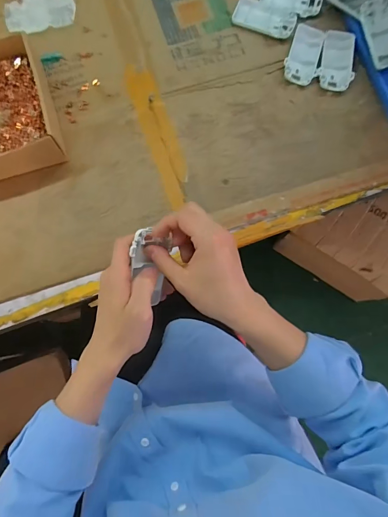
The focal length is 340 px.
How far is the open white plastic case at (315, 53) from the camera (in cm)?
50.7
